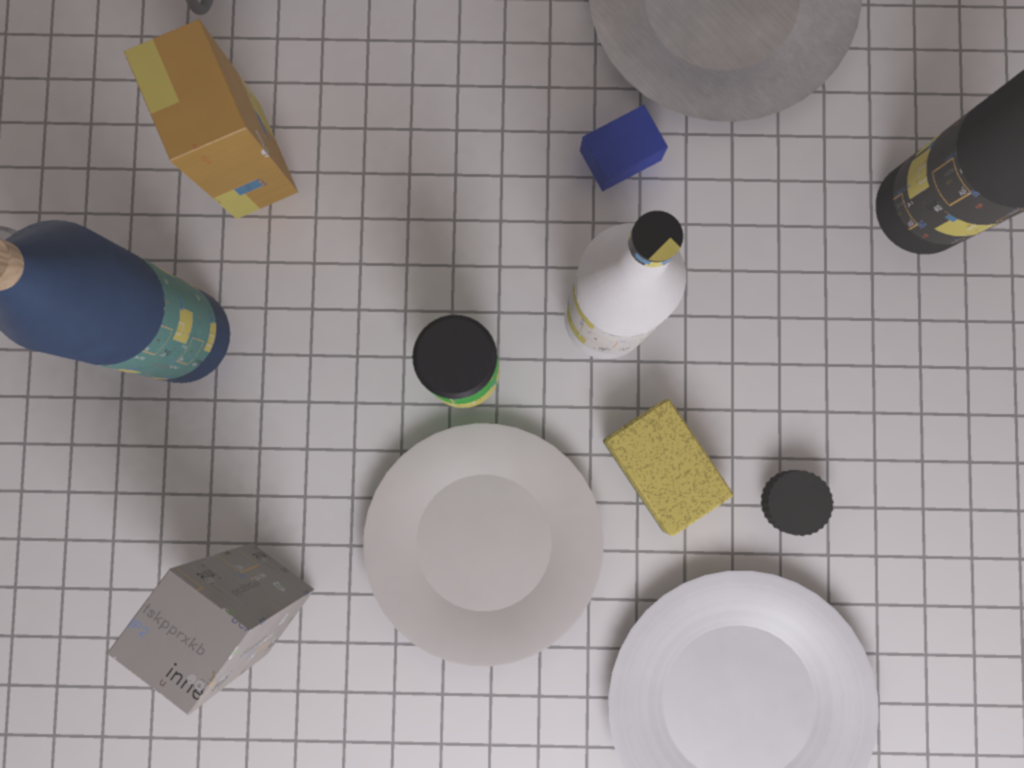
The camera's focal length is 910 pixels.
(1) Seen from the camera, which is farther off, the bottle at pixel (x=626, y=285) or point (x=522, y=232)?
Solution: My answer is point (x=522, y=232).
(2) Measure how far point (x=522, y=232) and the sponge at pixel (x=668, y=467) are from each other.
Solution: I get 25 centimeters.
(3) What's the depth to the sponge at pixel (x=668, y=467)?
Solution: 78 centimeters from the camera.
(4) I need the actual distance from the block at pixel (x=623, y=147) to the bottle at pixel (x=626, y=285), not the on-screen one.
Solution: Looks like 25 centimeters.
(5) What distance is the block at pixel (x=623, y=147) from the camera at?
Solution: 80 centimeters.
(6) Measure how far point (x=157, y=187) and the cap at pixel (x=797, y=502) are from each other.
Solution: About 64 centimeters, straight-line.
